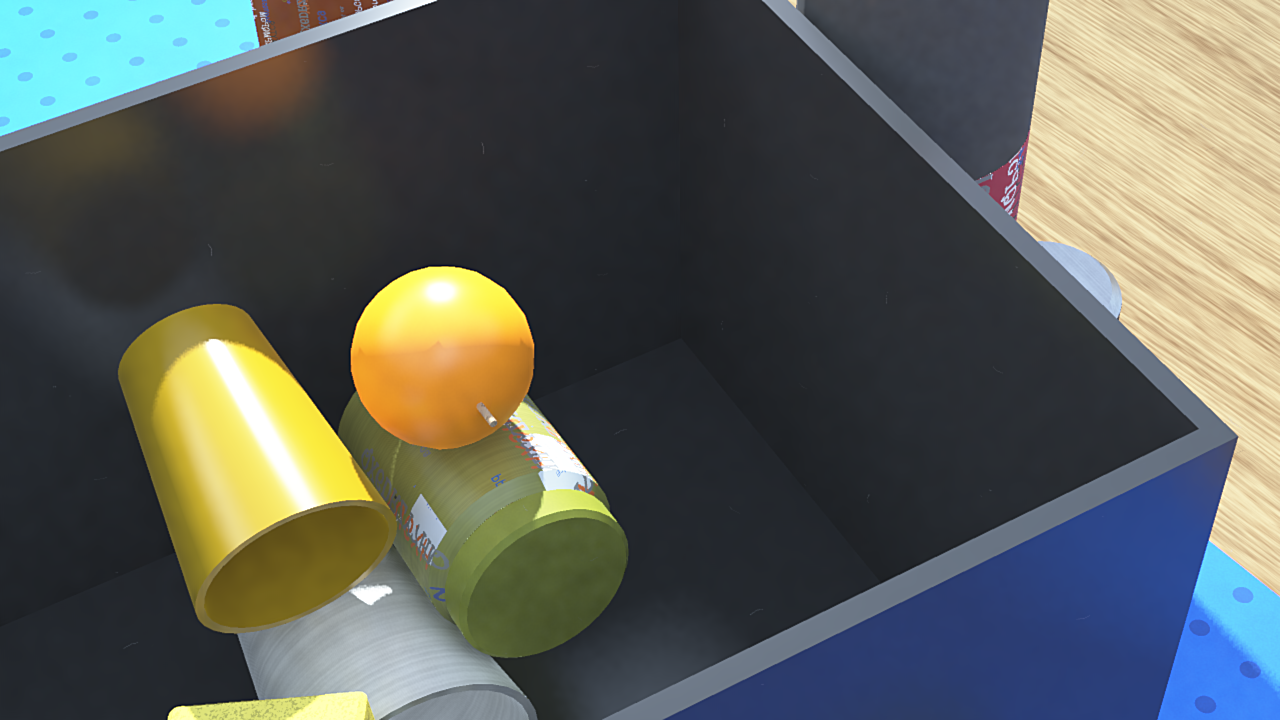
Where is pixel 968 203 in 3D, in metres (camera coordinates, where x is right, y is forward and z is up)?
(0.101, 0.632, 0.048)

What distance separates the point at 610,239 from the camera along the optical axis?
832mm

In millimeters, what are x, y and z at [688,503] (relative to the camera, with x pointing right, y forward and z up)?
(20, 832, -58)

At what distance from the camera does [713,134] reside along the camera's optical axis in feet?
2.570

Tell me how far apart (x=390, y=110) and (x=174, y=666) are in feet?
0.752

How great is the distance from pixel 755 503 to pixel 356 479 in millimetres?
217

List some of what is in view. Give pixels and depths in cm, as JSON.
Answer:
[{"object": "jar", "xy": [498, 529], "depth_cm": 67.3}]

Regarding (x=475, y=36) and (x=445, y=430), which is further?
(x=475, y=36)

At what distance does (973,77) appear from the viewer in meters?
0.699

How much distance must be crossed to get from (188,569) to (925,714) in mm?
239

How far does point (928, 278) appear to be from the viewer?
67.3 cm

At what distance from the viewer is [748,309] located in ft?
2.682

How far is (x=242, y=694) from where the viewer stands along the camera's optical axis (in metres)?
0.773

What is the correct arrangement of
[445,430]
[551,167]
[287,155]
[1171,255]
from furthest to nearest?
[1171,255], [551,167], [287,155], [445,430]

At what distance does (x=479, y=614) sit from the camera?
26.85 inches

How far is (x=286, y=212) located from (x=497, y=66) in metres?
0.092

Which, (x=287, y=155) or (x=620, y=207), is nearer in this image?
(x=287, y=155)

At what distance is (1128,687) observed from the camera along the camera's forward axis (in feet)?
2.086
